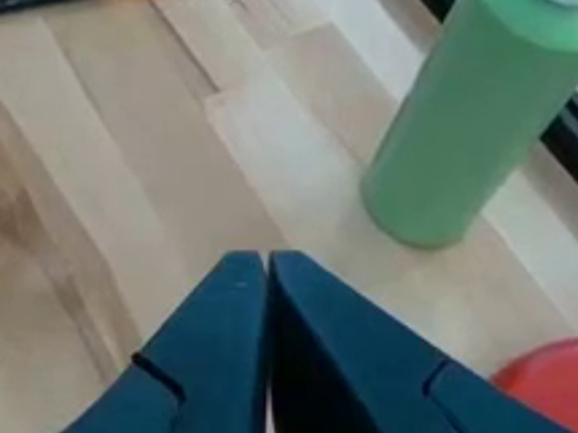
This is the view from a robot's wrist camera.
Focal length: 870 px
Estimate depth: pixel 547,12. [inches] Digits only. 10.7
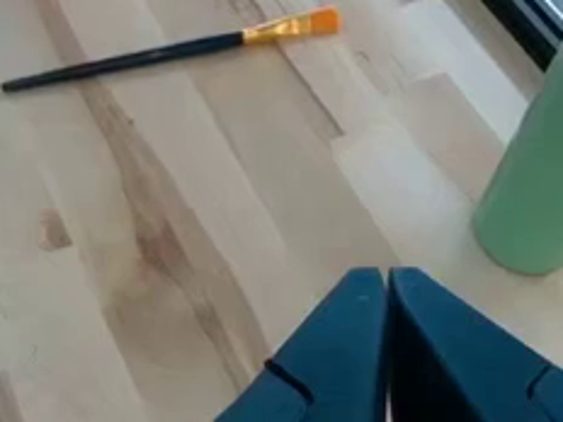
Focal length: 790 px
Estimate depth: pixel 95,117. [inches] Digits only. 15.8
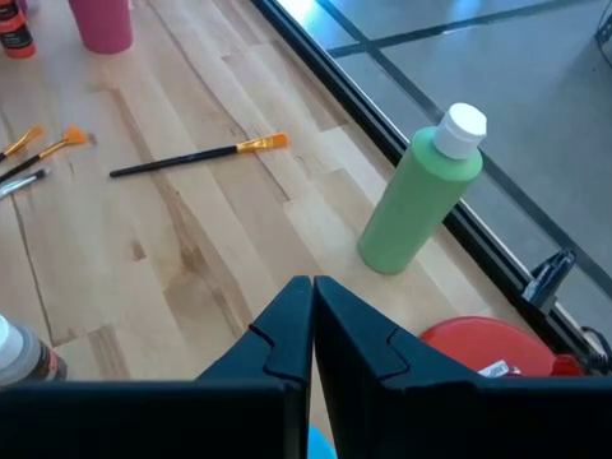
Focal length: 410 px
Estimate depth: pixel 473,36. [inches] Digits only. 90.0
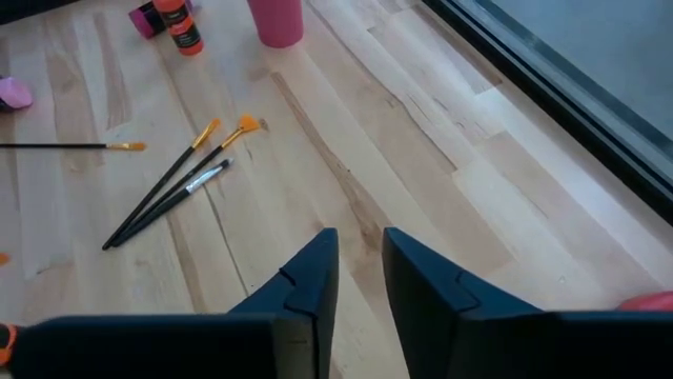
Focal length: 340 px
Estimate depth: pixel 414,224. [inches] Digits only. 12.4
